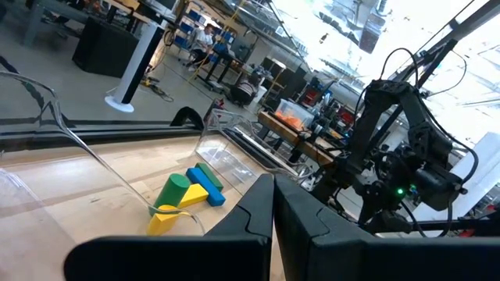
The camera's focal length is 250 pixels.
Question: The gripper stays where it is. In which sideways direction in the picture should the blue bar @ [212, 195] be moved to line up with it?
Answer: Right

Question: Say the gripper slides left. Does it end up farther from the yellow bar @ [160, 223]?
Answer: No

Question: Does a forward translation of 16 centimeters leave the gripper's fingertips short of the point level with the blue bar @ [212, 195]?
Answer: Yes

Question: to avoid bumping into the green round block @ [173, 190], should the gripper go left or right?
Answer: Right

